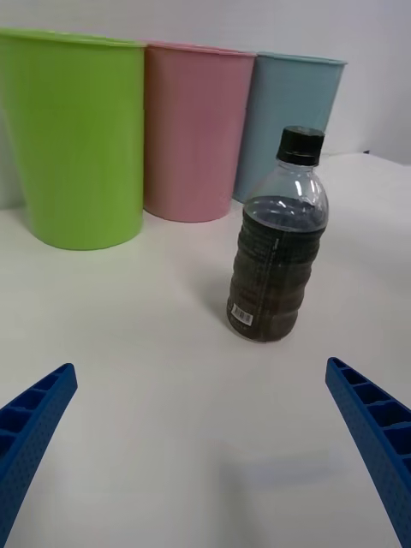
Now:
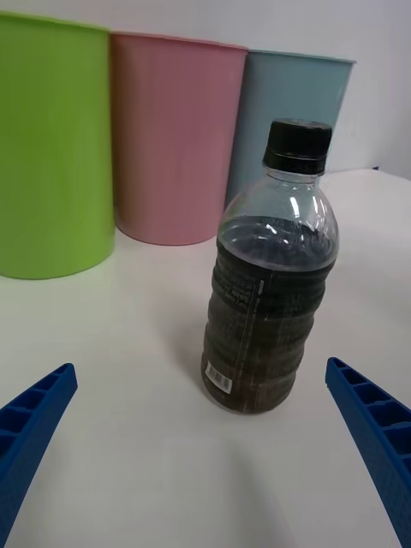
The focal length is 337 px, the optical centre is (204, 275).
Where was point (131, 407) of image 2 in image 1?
[178, 338]
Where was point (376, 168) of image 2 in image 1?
[366, 152]
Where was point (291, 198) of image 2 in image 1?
[296, 182]
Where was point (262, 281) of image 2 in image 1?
[277, 239]
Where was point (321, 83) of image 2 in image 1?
[317, 82]
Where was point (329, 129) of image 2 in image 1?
[322, 135]
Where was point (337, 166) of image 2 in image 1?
[332, 150]
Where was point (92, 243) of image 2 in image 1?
[129, 220]
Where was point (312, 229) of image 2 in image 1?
[311, 203]
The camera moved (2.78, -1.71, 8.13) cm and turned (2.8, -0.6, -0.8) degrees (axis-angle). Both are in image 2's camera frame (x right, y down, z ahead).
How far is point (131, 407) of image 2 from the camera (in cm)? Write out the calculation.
Same point in image 1: (178, 338)
Lens distortion: small
Corrected for the turn = (178, 338) rotated by (-2.8, 0.6, 0.8) degrees = (180, 355)
Disparity in y = 355 - 407 = -52 px
Pixels from centre = 355 - 275 = 80 px
Depth = (focal length × move down - pixels from centre × move ahead) / disparity = (337 × (-1.71) - 80 × 8.13) / (-52) = (-576.27 - 650.4) / (-52) = -1226.67 / (-52) = 23.6 cm
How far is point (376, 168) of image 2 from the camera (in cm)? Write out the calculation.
Same point in image 1: (366, 152)
Lens distortion: small
Corrected for the turn = (366, 152) rotated by (-2.8, 0.6, 0.8) degrees = (369, 172)
Disparity in x = 369 - 376 = -7 px, too small to triangulate
Depth by eye ≈ 89.0 cm
